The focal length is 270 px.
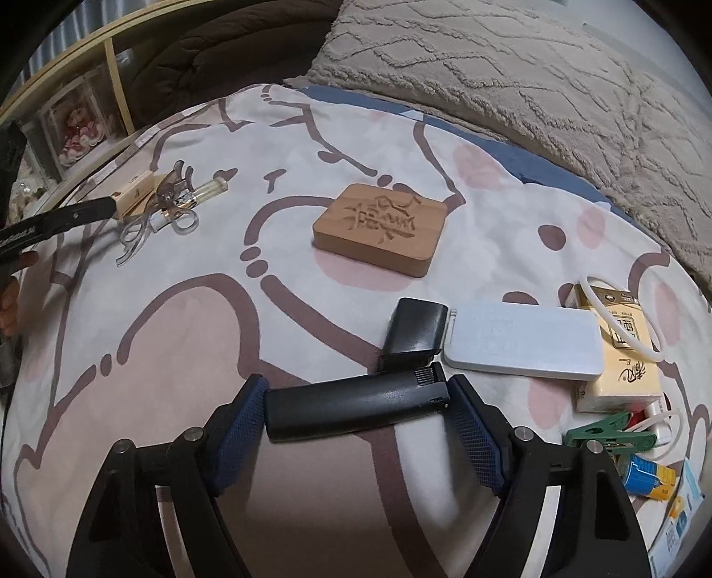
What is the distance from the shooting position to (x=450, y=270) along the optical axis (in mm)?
157

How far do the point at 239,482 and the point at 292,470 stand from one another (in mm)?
24

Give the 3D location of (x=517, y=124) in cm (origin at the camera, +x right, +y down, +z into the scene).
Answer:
(23.8, -27.2, 29.3)

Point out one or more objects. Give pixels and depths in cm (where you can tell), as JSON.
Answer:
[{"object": "white cord", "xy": [613, 324]}, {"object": "long black lighter-like bar", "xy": [356, 403], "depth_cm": 10.1}, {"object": "carved wooden block", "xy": [378, 228], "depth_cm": 15.9}, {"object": "small black case", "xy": [415, 329], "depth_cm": 10.9}, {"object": "wooden shelf", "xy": [119, 85]}, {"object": "white power bank", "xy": [521, 342], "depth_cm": 11.2}]

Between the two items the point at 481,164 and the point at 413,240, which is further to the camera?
the point at 481,164

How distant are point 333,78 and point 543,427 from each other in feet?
1.992

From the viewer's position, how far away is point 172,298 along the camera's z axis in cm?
14.0

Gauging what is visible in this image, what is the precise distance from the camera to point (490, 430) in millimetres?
74

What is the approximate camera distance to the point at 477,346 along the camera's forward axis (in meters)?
0.118

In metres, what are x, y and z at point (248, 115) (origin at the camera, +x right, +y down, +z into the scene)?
(-0.149, -0.258, 0.285)

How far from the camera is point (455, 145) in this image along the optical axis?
0.739 feet

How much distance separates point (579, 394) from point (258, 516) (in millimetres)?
155

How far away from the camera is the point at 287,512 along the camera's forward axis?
0.083m

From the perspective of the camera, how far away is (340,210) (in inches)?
6.74

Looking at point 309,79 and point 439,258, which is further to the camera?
point 309,79

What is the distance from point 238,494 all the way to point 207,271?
128 millimetres

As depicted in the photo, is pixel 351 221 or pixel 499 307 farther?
pixel 351 221

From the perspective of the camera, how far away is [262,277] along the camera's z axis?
0.150 meters
